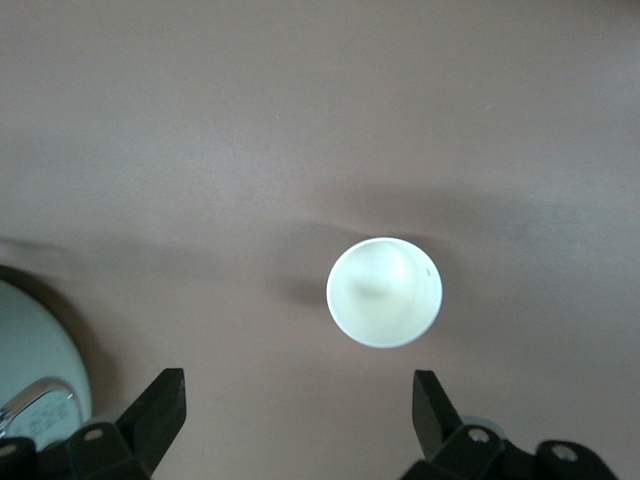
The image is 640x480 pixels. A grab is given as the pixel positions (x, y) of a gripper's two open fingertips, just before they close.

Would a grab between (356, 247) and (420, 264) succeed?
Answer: No

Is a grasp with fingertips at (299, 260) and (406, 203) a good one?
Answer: No

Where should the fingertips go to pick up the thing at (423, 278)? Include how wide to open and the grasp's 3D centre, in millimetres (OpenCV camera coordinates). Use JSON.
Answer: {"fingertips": [[337, 328], [444, 283]], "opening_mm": 87, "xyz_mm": [51, 47, 295]}

